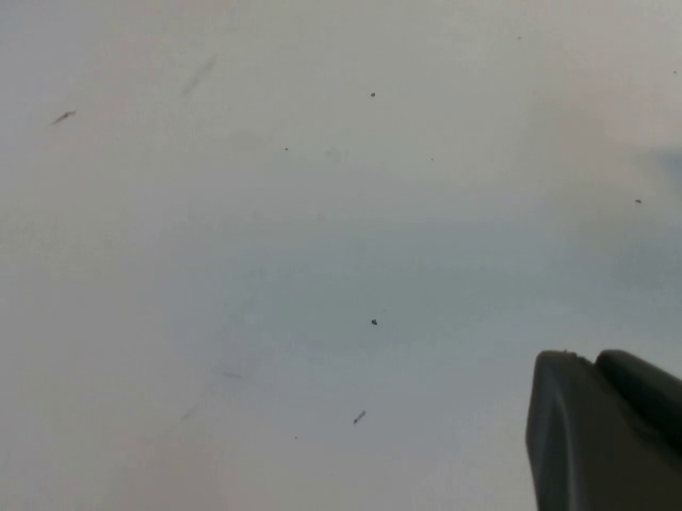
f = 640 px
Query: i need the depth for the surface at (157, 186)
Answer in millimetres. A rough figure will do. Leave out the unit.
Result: 363
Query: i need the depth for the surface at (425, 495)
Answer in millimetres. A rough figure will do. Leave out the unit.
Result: 227
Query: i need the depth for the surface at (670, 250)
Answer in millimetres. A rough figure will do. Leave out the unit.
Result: 316
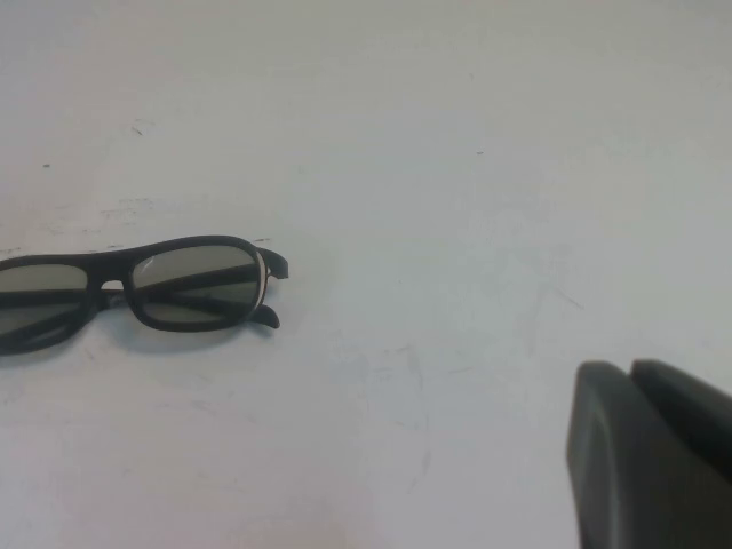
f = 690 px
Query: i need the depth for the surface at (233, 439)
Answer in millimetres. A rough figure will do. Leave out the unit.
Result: 273
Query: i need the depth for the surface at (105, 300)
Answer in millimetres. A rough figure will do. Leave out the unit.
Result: 327
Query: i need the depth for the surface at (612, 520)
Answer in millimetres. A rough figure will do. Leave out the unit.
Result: 97
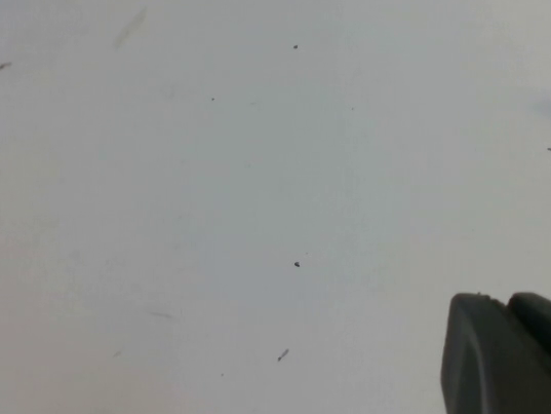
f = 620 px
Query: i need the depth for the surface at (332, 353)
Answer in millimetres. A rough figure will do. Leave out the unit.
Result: 252
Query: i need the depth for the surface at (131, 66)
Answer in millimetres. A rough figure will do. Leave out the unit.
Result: 419
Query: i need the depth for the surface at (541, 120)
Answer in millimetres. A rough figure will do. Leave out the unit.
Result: 370
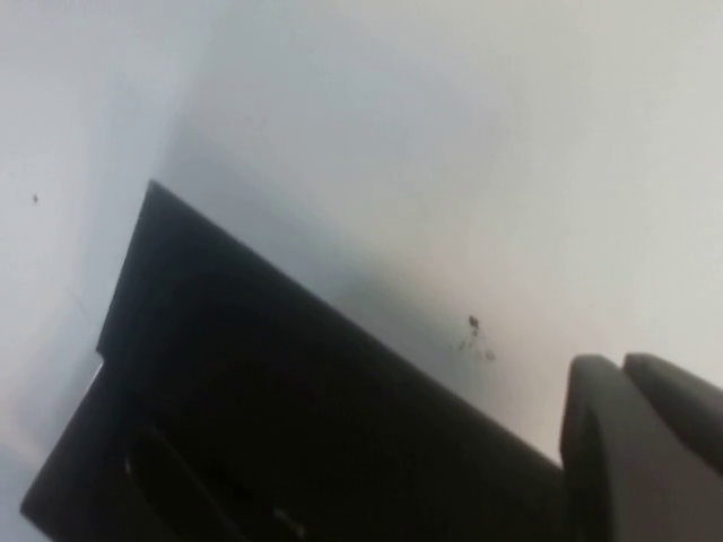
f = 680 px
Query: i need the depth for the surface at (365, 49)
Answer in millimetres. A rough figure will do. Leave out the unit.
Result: 249
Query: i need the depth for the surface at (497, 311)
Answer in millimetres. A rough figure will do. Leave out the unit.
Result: 233
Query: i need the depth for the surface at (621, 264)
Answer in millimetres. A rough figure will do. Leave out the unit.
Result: 224
